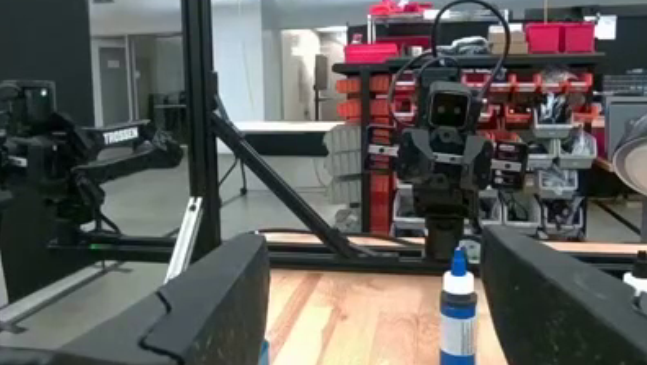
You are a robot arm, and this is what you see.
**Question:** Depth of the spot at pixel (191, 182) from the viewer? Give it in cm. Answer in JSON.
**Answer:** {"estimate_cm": 82.6}

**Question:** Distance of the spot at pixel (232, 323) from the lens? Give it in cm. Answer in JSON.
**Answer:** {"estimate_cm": 7.7}

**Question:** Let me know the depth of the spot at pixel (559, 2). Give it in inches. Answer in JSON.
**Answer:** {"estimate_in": 171.1}

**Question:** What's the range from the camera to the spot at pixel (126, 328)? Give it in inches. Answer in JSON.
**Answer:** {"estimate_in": 2.5}

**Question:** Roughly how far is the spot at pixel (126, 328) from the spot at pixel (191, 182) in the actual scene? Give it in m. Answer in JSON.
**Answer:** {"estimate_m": 0.783}

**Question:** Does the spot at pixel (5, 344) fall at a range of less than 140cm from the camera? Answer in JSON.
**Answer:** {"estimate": false}

